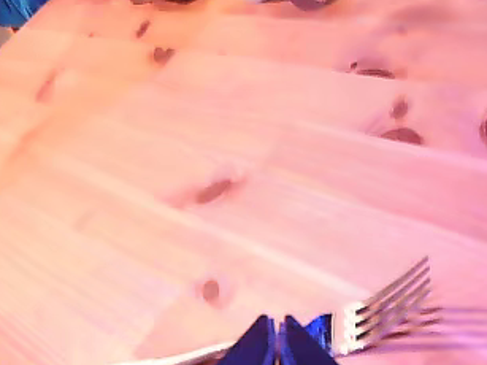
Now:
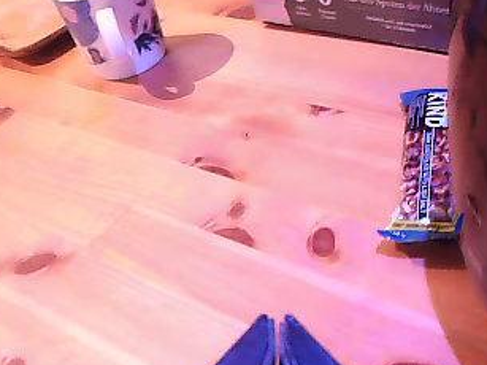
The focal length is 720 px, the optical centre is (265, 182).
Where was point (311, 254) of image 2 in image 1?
[486, 142]
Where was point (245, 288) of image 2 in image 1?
[418, 187]
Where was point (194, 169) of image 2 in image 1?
[351, 75]
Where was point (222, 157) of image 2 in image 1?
[379, 58]
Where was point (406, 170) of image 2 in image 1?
out of view
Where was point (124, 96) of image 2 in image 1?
[273, 15]
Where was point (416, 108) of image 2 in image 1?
out of view
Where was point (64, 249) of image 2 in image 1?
[237, 175]
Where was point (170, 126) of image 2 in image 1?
[322, 36]
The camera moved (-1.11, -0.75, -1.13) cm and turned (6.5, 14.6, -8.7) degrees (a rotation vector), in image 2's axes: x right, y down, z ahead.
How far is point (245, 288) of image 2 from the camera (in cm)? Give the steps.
Match in image 1: (418, 187)
Lens distortion: small
Corrected for the turn = (418, 187) rotated by (-6.5, -14.6, 8.7) degrees = (225, 277)
Shift in x = 225 - 245 = -20 px
Pixels from centre = 225 - 265 = -40 px
Depth = (focal length · move right - pixels from centre · move ahead) / shift = (720 · (-1.11) - (-40) · (-1.13)) / (-20) = (-799.2 - 45.2) / (-20) = -844.4 / (-20) = 42.2 cm
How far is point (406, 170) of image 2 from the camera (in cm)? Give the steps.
Match in image 1: out of view, so can't triangulate
Estimated depth ≈ 44.7 cm
